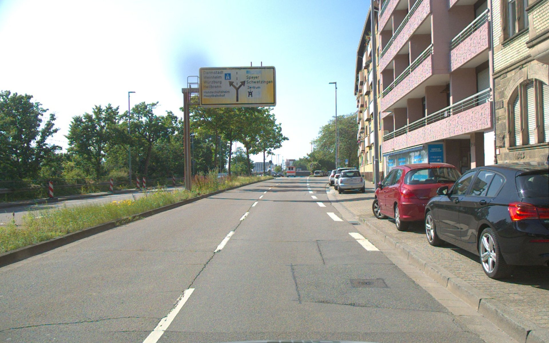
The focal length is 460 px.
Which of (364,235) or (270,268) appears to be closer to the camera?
(270,268)

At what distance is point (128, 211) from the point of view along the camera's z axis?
49.0 feet

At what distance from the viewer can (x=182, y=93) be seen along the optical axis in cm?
2782

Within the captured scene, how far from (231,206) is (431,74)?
1100 cm

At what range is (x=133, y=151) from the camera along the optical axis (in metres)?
56.9

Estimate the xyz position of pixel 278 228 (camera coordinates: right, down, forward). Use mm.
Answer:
(-29, 1584, 12912)

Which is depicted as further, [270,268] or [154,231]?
[154,231]

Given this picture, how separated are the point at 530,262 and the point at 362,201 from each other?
17.7 m

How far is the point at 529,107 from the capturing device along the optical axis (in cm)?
1451

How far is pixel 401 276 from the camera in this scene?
6.89m

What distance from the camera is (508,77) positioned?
15.5m

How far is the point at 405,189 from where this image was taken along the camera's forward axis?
10496 millimetres

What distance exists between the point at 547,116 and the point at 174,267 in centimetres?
1170

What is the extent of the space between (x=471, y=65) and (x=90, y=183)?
34334 millimetres

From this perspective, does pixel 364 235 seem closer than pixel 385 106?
Yes

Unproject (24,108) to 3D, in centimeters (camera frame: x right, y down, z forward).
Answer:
(-2061, -468, 3743)

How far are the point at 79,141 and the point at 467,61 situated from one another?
36893mm

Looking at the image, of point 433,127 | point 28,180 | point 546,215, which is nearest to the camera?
point 546,215

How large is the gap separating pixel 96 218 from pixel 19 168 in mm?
30405

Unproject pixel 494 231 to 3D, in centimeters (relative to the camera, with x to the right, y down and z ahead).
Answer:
(278, 78, 596)

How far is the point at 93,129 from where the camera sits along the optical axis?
151ft

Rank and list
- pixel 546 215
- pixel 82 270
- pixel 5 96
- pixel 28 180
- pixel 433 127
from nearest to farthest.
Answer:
pixel 546 215 → pixel 82 270 → pixel 433 127 → pixel 28 180 → pixel 5 96

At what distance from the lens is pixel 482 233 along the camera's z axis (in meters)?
6.37
